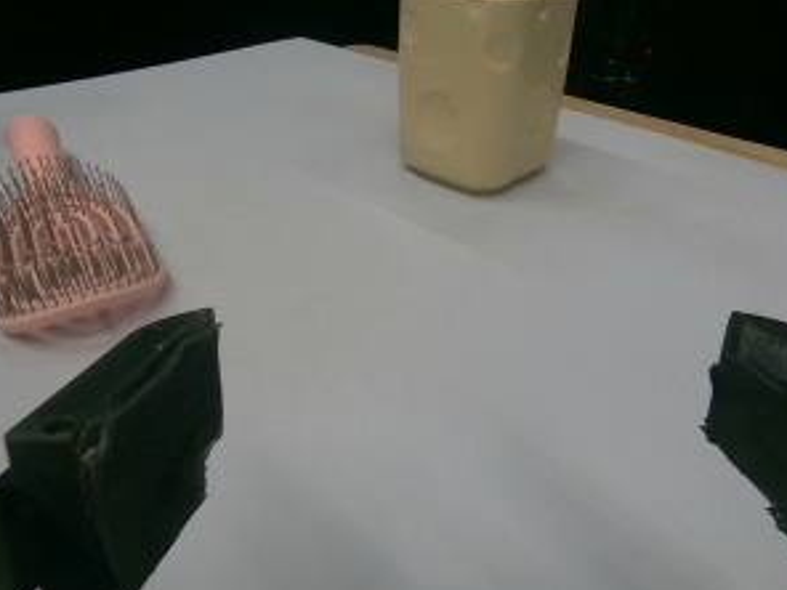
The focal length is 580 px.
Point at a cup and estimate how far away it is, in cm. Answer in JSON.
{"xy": [482, 35], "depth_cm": 29.4}
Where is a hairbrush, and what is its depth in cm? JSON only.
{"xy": [67, 264], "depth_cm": 26.0}
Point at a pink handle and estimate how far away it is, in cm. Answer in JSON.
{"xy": [33, 134], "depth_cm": 35.3}
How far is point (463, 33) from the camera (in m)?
0.30
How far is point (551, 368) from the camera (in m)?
0.23
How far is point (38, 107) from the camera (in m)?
0.48
